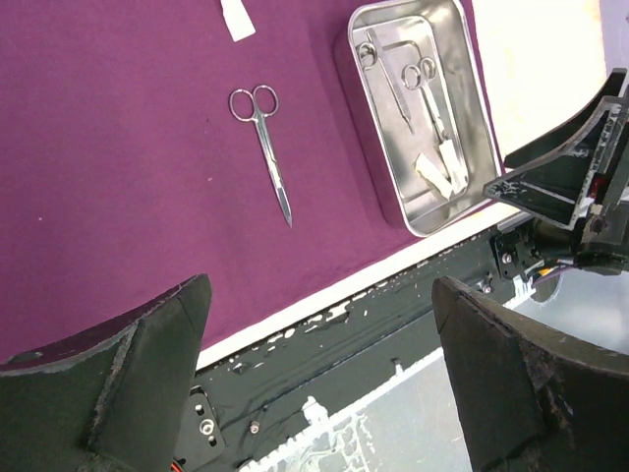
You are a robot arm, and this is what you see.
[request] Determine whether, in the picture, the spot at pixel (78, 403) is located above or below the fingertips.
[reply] The spot at pixel (78, 403) appears below the fingertips in the picture.
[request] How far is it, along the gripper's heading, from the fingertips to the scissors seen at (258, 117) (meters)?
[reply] The axial distance from the jaws to the scissors seen at (258, 117) is 0.242m.
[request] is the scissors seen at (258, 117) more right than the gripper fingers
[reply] No
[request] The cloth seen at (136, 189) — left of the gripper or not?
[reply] Yes
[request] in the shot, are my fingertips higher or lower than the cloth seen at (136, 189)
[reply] The fingertips are lower in the shot.
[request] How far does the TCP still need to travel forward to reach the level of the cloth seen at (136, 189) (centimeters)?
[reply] In the pointing direction, the distance still to close between the jaws and the cloth seen at (136, 189) is 15.6cm.
